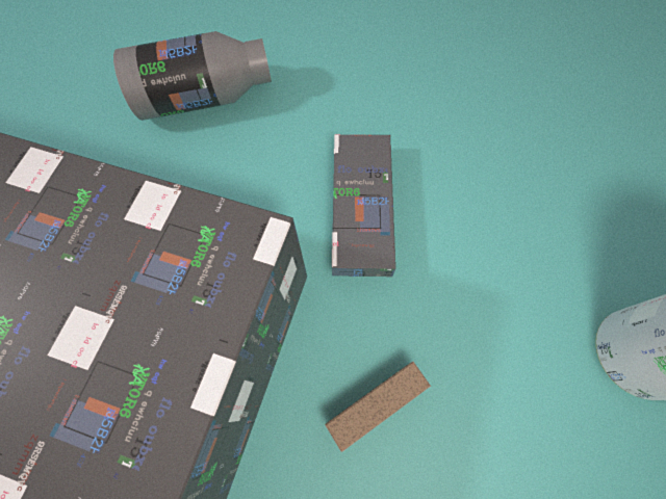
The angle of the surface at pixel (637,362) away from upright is 0°.
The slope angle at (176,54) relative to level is 13°.
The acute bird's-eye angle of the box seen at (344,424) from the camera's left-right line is 34°.
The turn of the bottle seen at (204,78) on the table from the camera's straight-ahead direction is 79°.
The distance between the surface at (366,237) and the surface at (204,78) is 15.7 centimeters.
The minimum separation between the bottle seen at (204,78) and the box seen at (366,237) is 6.7 centimeters.
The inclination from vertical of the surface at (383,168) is 90°.
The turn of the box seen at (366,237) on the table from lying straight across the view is 89°.
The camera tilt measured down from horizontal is 69°.
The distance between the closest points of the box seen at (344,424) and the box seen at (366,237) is 5.6 centimeters.
